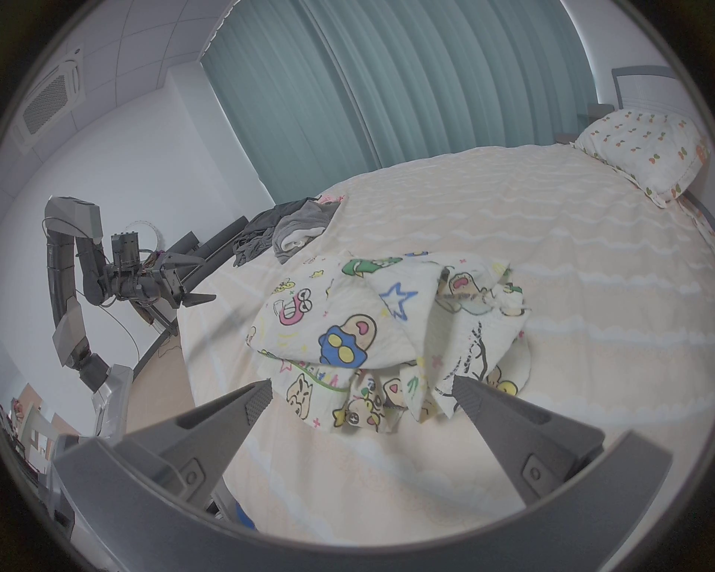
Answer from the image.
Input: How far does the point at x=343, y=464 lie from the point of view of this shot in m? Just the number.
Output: 0.118
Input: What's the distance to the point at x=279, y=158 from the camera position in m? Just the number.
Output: 1.823
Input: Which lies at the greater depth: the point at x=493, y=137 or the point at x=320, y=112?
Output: point at x=320, y=112
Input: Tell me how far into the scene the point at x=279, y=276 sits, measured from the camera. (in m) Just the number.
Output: 0.435
